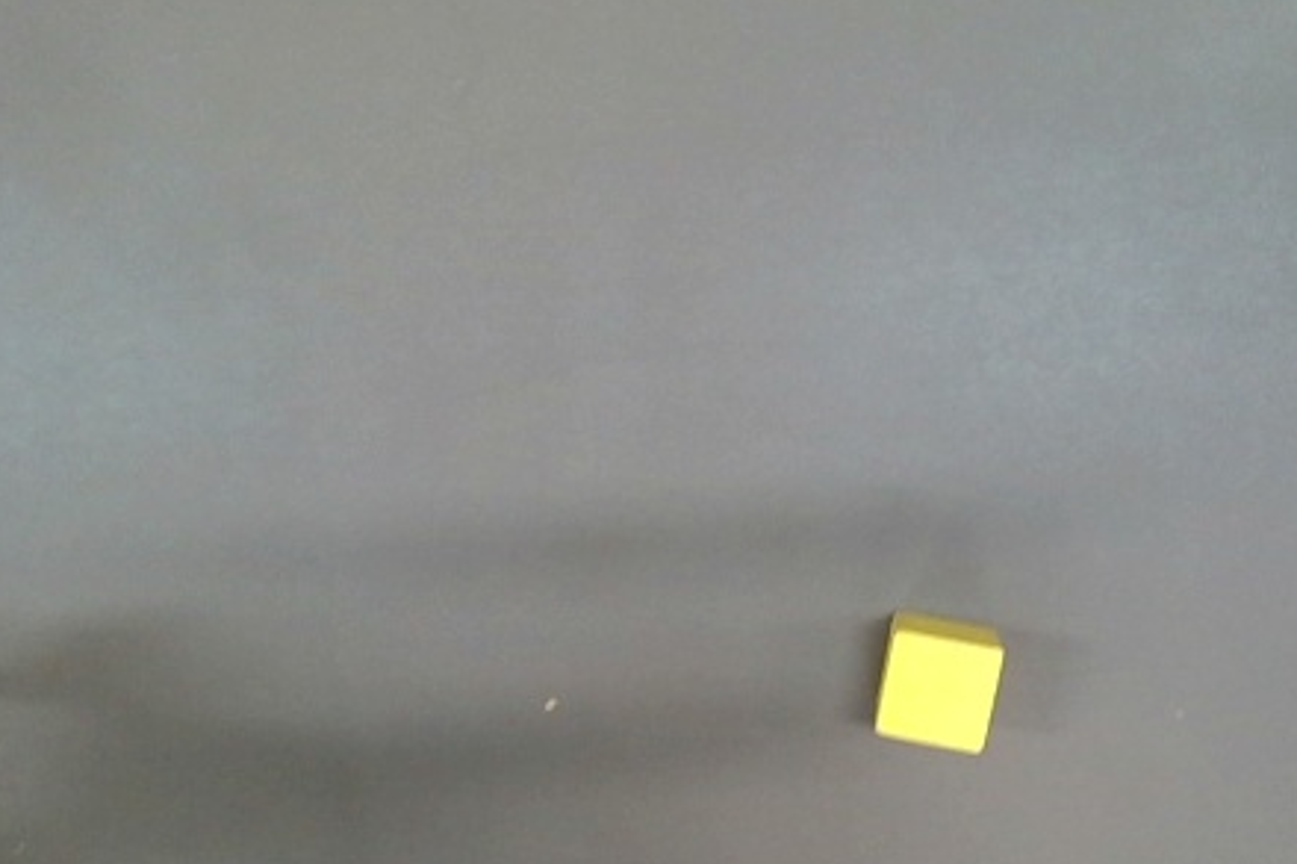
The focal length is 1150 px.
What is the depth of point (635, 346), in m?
0.551
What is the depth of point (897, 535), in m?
0.555
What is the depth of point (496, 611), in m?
0.578
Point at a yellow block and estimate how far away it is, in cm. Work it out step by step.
Pixel: (935, 679)
Opposite edges: (926, 747), (951, 620)
Apparent size = √((951 − 926)² + (747 − 620)²) = 129 px
Physical size ≈ 6.0 cm
Distance from the camera = focal length × physical size / apparent size = 1150 × 6.0 / 129 = 53.5 cm
